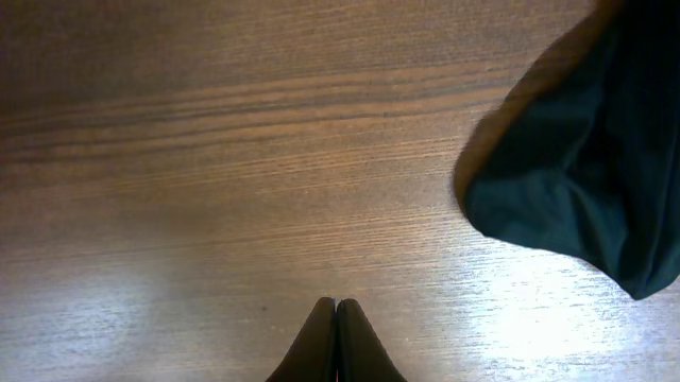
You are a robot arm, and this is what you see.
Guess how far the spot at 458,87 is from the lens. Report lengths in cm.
Approximately 21.4 cm
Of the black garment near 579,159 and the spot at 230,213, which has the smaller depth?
The black garment near 579,159
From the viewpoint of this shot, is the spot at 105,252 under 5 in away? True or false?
False
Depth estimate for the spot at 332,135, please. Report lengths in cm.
Approximately 22.4 cm
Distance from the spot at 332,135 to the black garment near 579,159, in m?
Approximately 0.145 m
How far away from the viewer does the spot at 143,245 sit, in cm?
Approximately 24.9 cm
